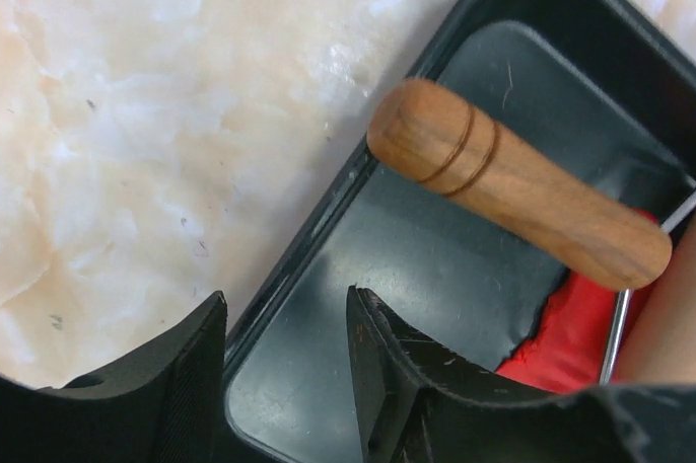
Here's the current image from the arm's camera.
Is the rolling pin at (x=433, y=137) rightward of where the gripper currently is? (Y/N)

Y

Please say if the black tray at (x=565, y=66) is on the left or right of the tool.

Right

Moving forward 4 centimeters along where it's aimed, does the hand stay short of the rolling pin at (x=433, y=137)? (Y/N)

N

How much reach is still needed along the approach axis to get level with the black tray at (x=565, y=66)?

About 9.1 centimeters

